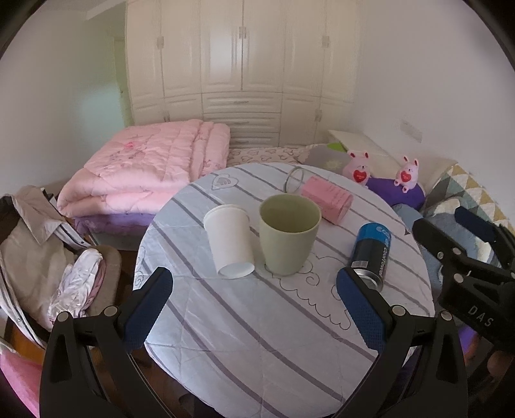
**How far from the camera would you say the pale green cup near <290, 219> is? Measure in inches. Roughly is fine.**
Roughly 11 in.

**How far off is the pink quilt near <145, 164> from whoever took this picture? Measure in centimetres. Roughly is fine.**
Roughly 85 cm.

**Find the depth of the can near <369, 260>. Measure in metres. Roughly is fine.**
Roughly 0.23 m.

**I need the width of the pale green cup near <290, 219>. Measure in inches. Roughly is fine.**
Roughly 3 in.

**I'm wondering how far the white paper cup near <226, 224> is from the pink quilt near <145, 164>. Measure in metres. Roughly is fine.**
Roughly 0.80 m.

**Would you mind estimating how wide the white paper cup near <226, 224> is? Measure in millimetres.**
Roughly 58 mm.

